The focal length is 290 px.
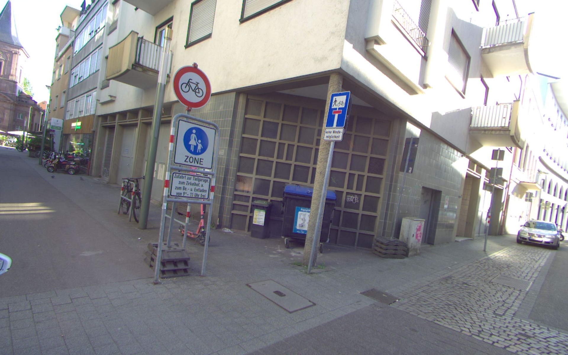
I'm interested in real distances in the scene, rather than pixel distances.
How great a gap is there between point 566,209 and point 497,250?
50260 mm

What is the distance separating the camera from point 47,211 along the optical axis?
7216 mm

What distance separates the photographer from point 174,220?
8.31 metres

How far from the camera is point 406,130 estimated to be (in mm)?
7825

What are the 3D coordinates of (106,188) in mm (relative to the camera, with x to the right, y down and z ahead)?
(-8638, 121, 14108)

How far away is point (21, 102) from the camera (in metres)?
67.2

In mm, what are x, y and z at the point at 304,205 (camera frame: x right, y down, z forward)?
(451, 449, 6781)

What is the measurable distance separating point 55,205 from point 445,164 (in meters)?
12.4

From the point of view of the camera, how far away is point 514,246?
1485 cm

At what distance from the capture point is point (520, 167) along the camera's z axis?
2324 centimetres

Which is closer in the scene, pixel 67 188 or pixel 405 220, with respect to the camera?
pixel 405 220

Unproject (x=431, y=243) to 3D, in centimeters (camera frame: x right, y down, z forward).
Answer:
(530, 203, 1058)

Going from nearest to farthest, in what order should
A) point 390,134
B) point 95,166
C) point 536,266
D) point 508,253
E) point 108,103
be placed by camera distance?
point 390,134 → point 536,266 → point 508,253 → point 108,103 → point 95,166

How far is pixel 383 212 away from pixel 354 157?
5.39 ft

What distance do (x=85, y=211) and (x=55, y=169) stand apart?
42.3 ft

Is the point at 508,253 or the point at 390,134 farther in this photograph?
the point at 508,253

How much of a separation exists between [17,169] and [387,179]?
20031 mm

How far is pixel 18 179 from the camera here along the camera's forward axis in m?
13.0

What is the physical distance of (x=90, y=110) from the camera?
1959 centimetres

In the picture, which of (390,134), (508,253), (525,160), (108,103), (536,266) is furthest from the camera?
(525,160)

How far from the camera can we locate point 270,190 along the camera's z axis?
25.9 feet

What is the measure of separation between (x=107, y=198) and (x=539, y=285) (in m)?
13.5
